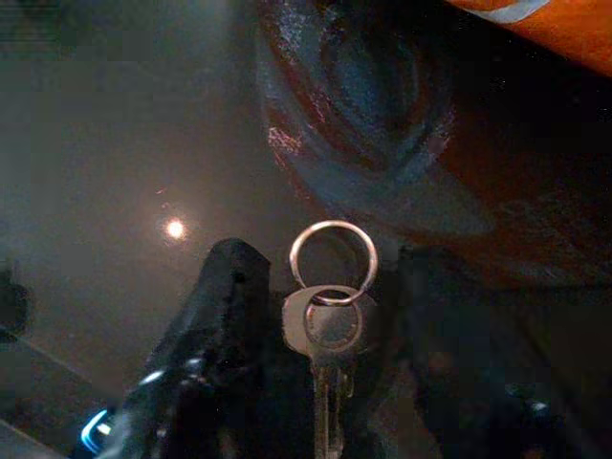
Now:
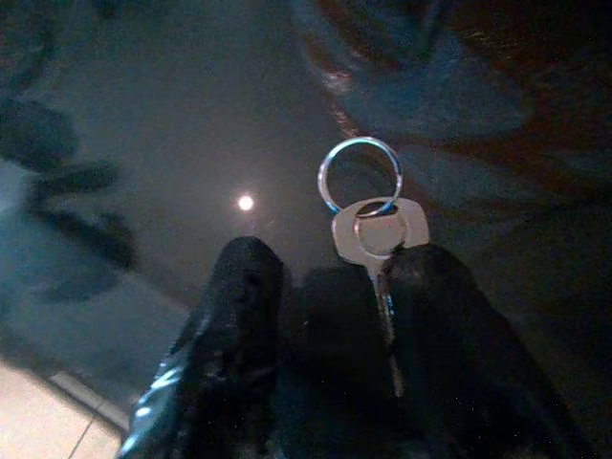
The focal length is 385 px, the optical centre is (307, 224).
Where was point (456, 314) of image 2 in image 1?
on the gripper
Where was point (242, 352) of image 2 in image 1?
on the gripper
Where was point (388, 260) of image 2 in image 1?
on the gripper
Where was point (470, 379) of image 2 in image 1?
on the gripper
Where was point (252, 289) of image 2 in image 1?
on the gripper
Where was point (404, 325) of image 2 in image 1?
on the gripper
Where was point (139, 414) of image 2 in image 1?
on the gripper
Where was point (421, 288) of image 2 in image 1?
on the gripper
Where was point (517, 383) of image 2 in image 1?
on the gripper
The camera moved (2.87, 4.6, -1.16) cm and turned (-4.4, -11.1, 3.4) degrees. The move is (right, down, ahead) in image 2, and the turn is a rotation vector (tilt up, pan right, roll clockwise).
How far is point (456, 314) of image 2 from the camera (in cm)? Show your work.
In image 1: it moves with the camera, so can't triangulate
Depth: about 6.9 cm
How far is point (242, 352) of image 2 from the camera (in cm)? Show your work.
In image 1: it moves with the camera, so can't triangulate
Depth: about 6.3 cm
